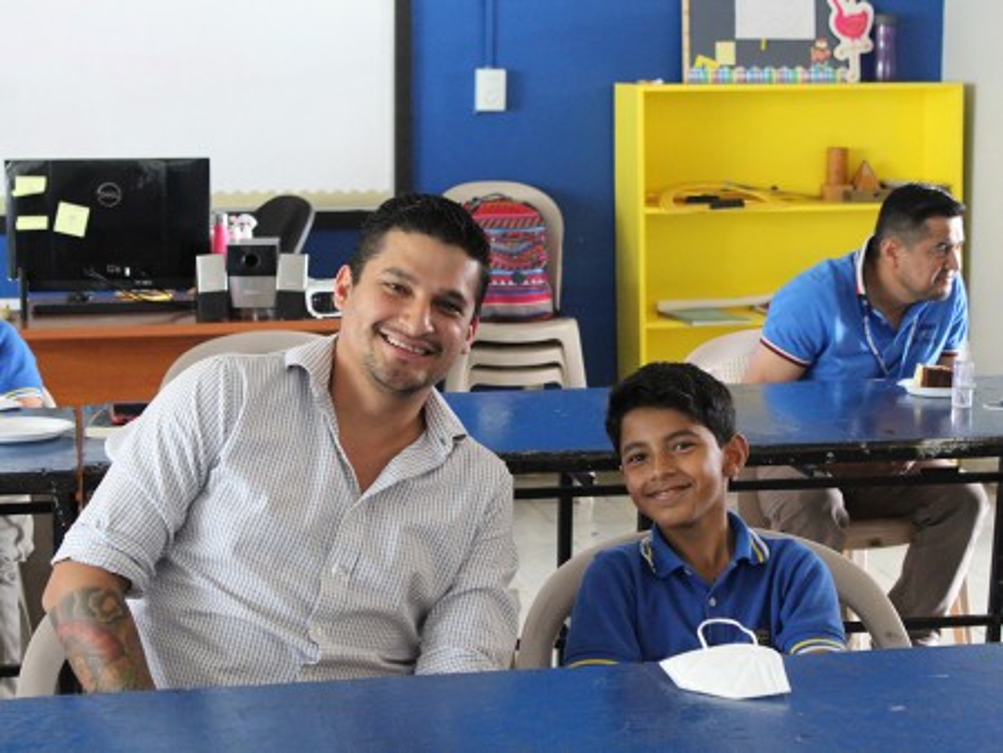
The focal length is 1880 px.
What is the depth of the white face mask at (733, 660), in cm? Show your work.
Opposite edges: (658, 664), (788, 679)
True span ≈ 13.0 cm
Span in pixels = √((788 − 658)² + (679 − 664)²) = 131 px
Depth = focal length × true span / span in pixels = 1880 × 13.0 / 131 = 186.6 cm
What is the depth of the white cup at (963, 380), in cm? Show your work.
Opposite edges: (965, 357), (962, 408)
True span ≈ 9.9 cm
Span in pixels = √((965 − 962)² + (408 − 357)²) = 51 px
Depth = focal length × true span / span in pixels = 1880 × 9.9 / 51 = 364.9 cm
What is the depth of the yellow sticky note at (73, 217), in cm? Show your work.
Opposite edges: (55, 215), (88, 223)
True span ≈ 9.0 cm
Span in pixels = √((88 − 55)² + (223 − 215)²) = 34 px
Depth = focal length × true span / span in pixels = 1880 × 9.0 / 34 = 497.6 cm
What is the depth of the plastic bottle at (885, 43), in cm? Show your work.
Opposite edges: (885, 13), (885, 81)
True span ≈ 23.3 cm
Span in pixels = 81 − 13 = 68 px
Depth = focal length × true span / span in pixels = 1880 × 23.3 / 68 = 644.2 cm
